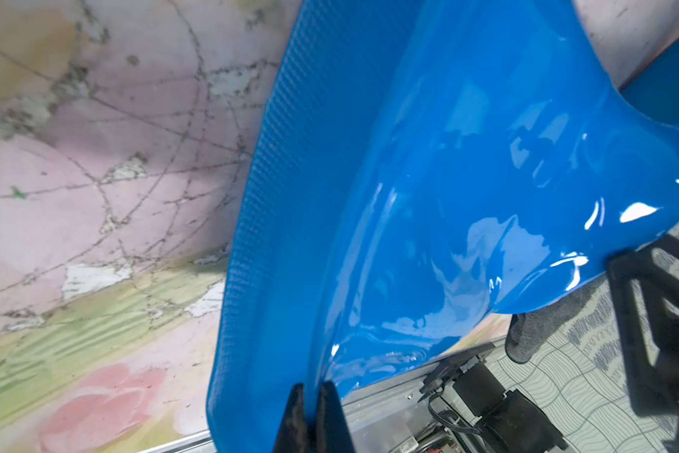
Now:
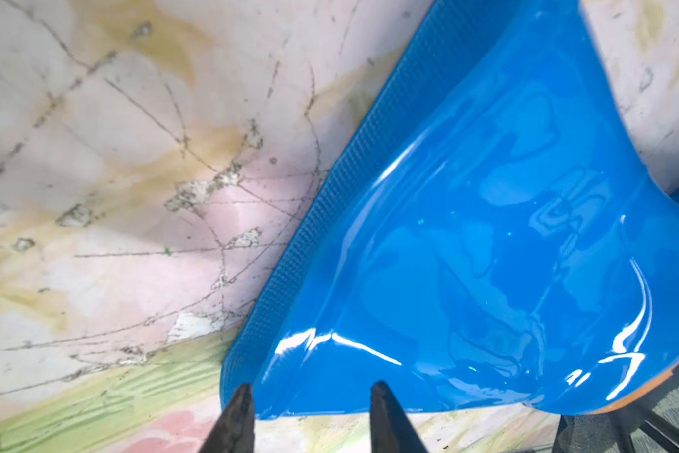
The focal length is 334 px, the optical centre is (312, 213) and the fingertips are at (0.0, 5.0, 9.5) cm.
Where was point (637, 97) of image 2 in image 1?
out of view
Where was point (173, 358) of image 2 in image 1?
[78, 314]
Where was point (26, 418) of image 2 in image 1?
out of view
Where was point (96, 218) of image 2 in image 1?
out of view
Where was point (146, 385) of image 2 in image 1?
[56, 346]
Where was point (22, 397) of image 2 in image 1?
out of view
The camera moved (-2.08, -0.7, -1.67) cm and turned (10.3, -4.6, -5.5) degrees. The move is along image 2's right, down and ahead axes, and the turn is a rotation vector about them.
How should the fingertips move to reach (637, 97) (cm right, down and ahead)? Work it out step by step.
Same point in image 1: out of view, so can't triangulate
Depth: about 15.4 cm
Right of the camera: about 15.0 cm
Down from the camera: about -5.0 cm
From the fingertips = (right, down, depth) - fingertips = (15.0, -5.0, 15.4) - (0.0, 5.0, 9.5) = (15.0, -10.0, 5.9) cm
Would closing now pinch that exact spot? no
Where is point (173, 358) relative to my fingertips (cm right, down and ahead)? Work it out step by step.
Same point in image 1: (78, 314)
Lens distortion: small
With the camera's turn undone = (78, 314) rotated by (-10.3, 4.6, 5.5) degrees = (91, 354)
Disparity in x = 91 - 173 = -82 px
Pixels from centre = 91 - 312 = -221 px
Depth = (focal length * move right - pixels from centre * move ahead) / disparity = (334 * (-2.08) - (-221) * (-1.67)) / (-82) = (-694.72 - 369.07) / (-82) = -1063.79 / (-82) = 13.0 cm
Right of the camera: about -5.4 cm
Down from the camera: about 5.2 cm
From the fingertips = (right, down, depth) - fingertips = (-5.4, 5.2, 13.0) - (0.0, 5.0, 9.5) = (-5.4, 0.2, 3.5) cm
Would closing now pinch that exact spot? no
